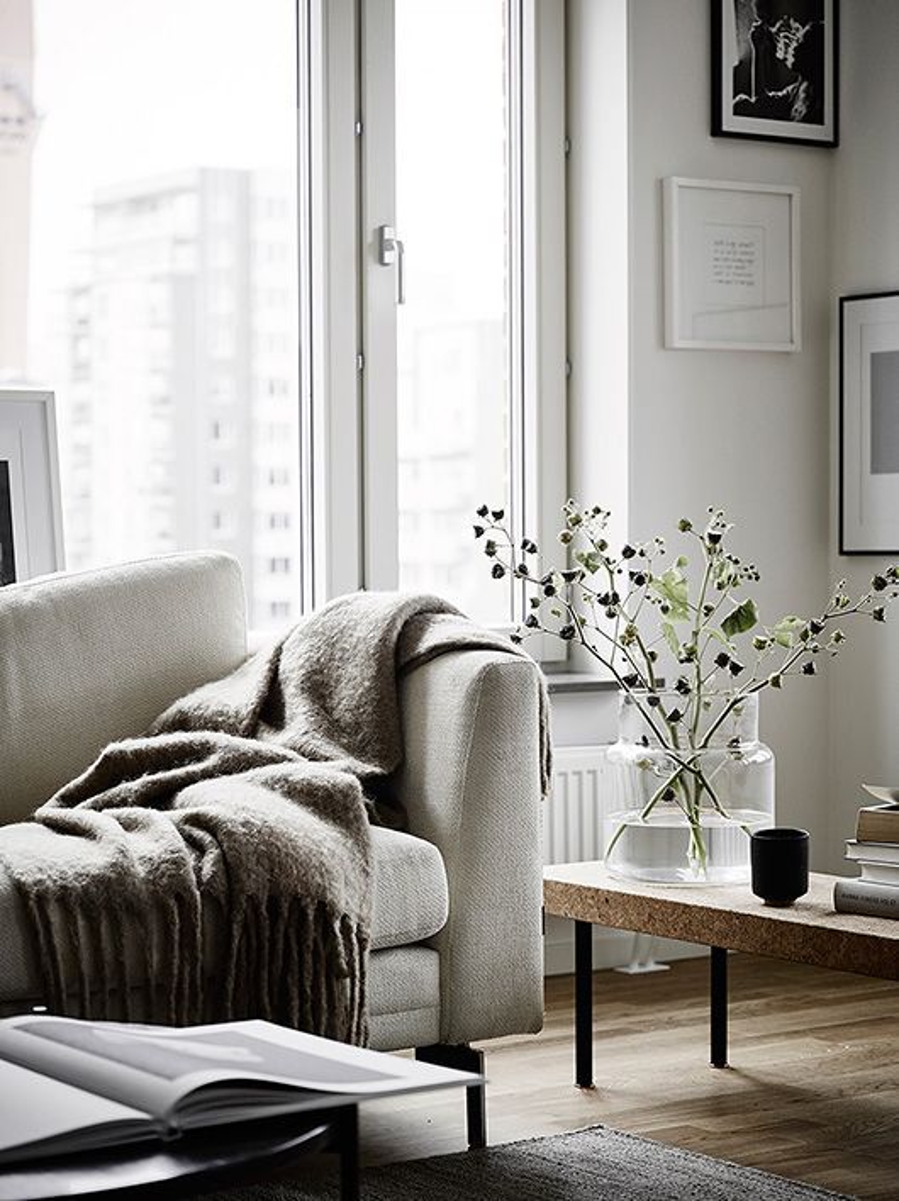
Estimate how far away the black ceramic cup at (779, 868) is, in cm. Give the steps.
Edges: (779, 827), (779, 907)
Actual size: about 12.0 cm
Size in pixels = 907 - 827 = 80 px
Focal length: about 1960 px
Distance = focal length * actual size / size in pixels = 1960 * 12.0 / 80 = 294.0 cm
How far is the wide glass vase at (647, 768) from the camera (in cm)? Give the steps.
Edges: (746, 701), (746, 882)
Actual size: about 29.3 cm
Size in pixels = 882 - 701 = 181 px
Distance = focal length * actual size / size in pixels = 1960 * 29.3 / 181 = 317.3 cm
